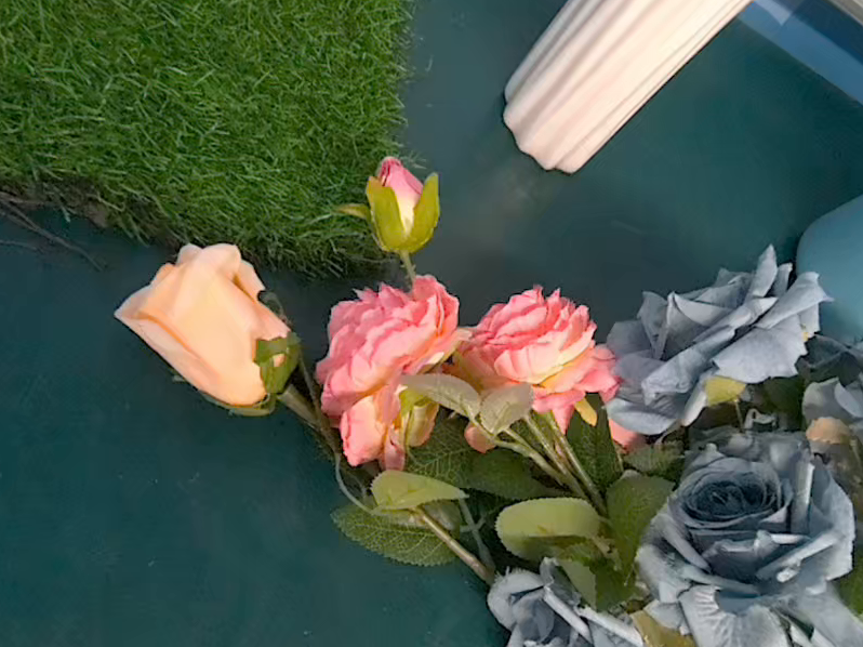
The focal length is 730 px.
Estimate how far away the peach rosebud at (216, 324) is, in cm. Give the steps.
Actual size ≈ 4.1 cm
Edge pixels: (176, 370), (258, 278)
Apparent size = √((258 - 176)² + (370 - 278)²) = 123 px
Depth = focal length × actual size / apparent size = 730 × 4.1 / 123 = 24.3 cm
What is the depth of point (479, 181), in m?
0.361
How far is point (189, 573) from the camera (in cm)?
26.3
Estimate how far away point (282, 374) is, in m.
0.265
